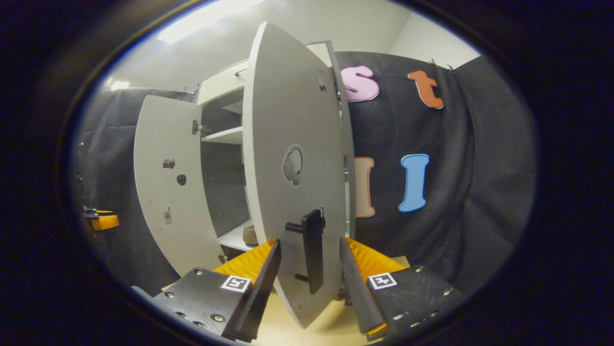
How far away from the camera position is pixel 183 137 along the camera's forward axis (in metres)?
0.36

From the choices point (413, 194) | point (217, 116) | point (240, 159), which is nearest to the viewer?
point (217, 116)

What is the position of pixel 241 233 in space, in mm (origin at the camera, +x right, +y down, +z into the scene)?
(-283, 273, 571)

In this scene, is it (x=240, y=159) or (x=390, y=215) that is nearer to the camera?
(x=390, y=215)

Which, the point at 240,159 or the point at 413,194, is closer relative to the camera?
the point at 413,194

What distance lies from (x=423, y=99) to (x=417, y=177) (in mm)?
420

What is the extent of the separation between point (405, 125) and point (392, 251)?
0.71m

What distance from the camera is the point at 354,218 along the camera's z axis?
1.109 feet

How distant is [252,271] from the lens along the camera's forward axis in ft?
0.28

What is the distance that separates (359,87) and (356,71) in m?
0.12

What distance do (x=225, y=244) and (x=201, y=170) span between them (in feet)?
1.05

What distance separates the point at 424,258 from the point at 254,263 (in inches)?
40.69

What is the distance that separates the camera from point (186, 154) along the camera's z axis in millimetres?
376

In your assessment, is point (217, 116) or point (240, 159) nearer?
point (217, 116)

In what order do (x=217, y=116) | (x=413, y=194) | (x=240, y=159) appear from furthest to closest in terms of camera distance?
(x=240, y=159), (x=413, y=194), (x=217, y=116)

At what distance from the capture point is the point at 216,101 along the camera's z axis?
416 millimetres

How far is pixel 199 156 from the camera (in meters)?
0.43

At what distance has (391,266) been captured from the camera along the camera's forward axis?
0.273 feet

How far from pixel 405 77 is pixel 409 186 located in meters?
0.60

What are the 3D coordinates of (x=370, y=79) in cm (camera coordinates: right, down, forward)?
(28.4, -49.8, 52.6)

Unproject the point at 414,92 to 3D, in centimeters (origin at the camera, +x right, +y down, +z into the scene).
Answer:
(49.7, -44.6, 49.0)

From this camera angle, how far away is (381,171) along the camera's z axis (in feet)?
1.92

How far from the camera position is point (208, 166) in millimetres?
492
